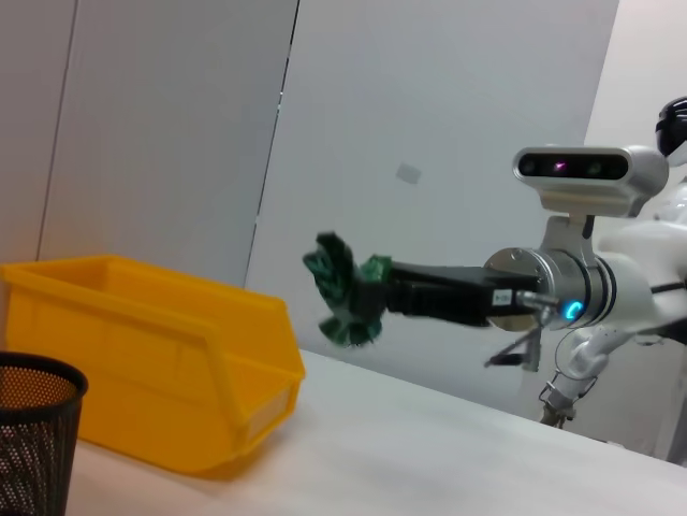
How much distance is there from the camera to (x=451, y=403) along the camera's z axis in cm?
77.5

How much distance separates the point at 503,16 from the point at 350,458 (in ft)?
1.842

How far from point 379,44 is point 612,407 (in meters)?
1.905

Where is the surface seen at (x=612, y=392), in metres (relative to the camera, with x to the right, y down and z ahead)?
(0.967, 0.463, 2.313)

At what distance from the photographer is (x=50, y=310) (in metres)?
0.488

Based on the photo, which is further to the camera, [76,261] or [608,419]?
[608,419]

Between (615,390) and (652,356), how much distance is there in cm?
17.1

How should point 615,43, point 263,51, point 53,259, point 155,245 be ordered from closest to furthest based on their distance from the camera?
1. point 53,259
2. point 155,245
3. point 263,51
4. point 615,43

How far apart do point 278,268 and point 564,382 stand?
1.333m

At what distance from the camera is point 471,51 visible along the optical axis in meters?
0.820

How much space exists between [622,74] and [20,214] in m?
2.140

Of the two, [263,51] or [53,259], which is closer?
[53,259]

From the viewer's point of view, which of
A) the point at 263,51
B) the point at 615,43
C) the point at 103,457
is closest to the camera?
the point at 103,457

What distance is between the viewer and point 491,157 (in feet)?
2.706

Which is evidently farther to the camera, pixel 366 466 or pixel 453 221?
pixel 453 221

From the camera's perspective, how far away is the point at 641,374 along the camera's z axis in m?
2.281

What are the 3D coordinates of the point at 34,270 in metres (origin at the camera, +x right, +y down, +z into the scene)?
(-0.236, 0.007, 0.516)

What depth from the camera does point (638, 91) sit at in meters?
2.178

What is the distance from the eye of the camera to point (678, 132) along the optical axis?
6.189 ft

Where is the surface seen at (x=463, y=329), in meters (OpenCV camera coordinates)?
(0.164, 0.089, 0.846)

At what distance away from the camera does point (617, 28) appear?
2.185 metres

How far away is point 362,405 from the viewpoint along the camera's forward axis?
0.705 metres

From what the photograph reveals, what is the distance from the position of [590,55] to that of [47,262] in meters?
0.645
